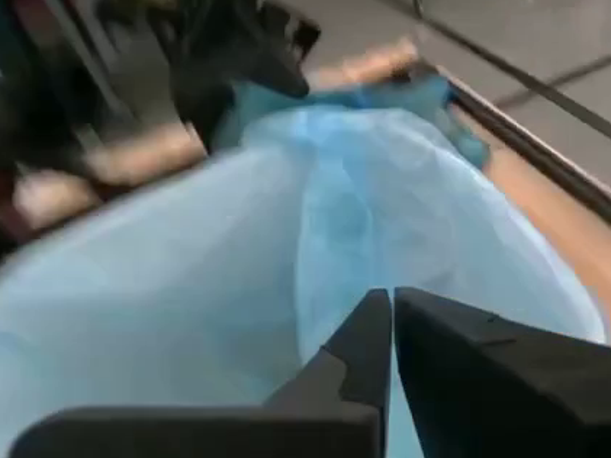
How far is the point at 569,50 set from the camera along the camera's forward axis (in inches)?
84.14

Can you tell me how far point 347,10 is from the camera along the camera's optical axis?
310.0cm

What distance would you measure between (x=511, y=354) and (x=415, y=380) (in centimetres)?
2.0

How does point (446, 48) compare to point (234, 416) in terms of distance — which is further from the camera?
point (446, 48)

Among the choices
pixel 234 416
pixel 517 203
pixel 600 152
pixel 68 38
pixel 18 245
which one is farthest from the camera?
pixel 68 38

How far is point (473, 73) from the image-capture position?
2.209 m

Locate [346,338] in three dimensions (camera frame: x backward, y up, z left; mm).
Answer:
(-79, -18, -7)

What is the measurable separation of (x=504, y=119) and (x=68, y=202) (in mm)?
654

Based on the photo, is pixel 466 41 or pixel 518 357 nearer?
pixel 518 357

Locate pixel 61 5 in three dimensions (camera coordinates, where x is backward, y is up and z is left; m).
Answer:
(-2.172, 1.004, 1.086)

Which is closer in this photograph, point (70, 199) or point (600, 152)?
point (70, 199)

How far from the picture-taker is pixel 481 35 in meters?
2.450

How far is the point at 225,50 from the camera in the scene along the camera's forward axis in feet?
1.028

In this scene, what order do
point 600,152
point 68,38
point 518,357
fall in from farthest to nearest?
point 68,38
point 600,152
point 518,357

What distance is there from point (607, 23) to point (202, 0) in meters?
2.640

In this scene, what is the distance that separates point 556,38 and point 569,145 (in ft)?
2.932

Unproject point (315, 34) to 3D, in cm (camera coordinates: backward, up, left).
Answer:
(-41.3, 17.2, -1.0)

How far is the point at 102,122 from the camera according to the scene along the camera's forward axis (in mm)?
2641

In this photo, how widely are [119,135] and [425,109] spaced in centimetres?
227.6

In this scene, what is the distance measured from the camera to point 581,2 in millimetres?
2428

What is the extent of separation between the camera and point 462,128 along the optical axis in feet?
1.981

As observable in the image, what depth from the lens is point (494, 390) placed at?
2.35 inches

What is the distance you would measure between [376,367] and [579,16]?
290.4cm
